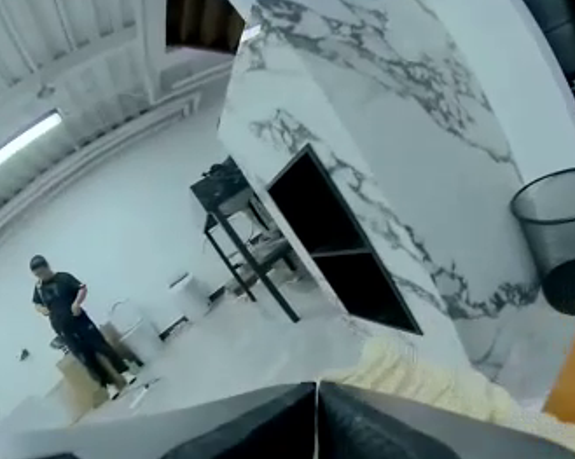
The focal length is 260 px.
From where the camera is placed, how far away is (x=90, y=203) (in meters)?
3.163

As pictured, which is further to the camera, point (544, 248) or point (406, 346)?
point (406, 346)

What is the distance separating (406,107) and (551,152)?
1.337ft

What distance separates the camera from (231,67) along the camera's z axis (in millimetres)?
3445

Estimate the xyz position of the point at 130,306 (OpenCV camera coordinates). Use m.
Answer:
(-2.031, 0.945, 3.075)

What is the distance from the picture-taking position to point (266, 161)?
1.885ft

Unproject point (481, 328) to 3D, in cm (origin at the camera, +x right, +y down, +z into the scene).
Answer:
(35.4, 18.1, 38.5)

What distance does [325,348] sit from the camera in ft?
3.065

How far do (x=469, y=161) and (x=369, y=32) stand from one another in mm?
291

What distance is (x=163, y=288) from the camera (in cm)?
334.4

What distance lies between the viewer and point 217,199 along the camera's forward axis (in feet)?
4.113

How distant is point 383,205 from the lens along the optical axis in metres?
0.351

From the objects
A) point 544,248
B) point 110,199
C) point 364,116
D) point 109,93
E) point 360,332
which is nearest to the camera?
point 364,116

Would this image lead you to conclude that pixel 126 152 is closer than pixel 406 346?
No

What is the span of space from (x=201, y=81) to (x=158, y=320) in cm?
323.7

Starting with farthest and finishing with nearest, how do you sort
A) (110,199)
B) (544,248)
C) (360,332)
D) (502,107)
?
(110,199), (360,332), (502,107), (544,248)

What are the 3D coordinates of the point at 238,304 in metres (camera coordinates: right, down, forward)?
(-0.486, 0.727, 2.500)

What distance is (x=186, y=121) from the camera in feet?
12.492

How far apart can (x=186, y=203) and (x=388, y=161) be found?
3.649m

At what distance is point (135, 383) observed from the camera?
2.155m

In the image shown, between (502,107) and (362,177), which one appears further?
(502,107)

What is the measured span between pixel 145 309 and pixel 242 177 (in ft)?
9.305

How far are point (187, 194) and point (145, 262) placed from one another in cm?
109.0
